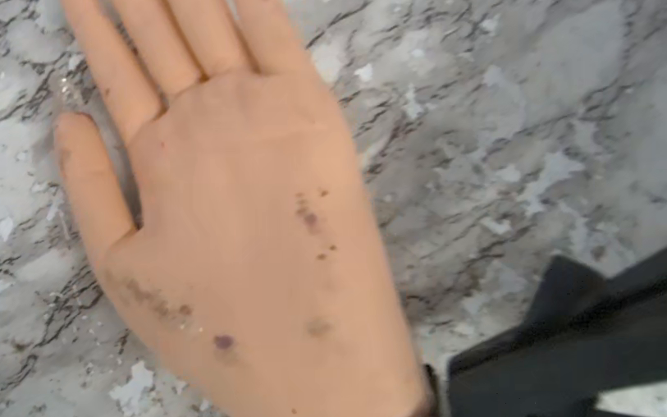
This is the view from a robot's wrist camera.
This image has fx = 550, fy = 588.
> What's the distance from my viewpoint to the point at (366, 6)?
8.5 in
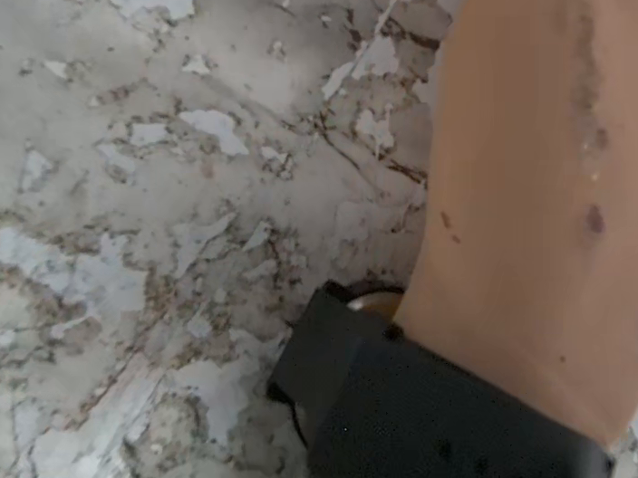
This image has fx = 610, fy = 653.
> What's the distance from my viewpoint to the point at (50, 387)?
5.1 in
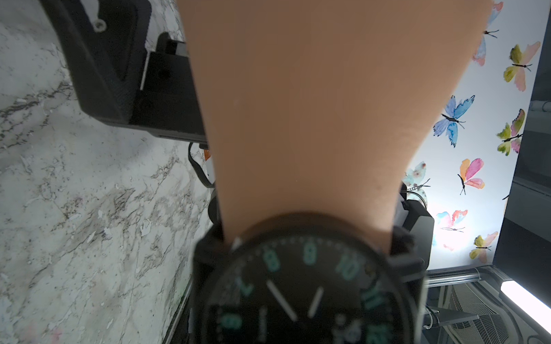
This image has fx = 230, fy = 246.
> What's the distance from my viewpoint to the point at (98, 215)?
9.8 in
